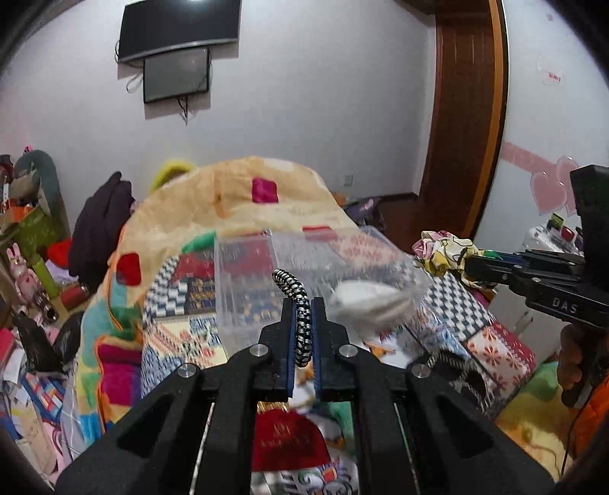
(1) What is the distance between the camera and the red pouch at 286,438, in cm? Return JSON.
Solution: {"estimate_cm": 14.8}
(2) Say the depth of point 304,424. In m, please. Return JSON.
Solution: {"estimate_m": 0.164}
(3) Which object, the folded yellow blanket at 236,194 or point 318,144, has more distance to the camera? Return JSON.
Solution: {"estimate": "point 318,144"}
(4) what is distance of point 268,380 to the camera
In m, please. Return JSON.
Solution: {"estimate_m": 0.065}
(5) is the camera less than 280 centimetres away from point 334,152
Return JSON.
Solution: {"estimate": true}
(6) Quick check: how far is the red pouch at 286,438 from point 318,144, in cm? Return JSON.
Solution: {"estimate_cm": 168.4}
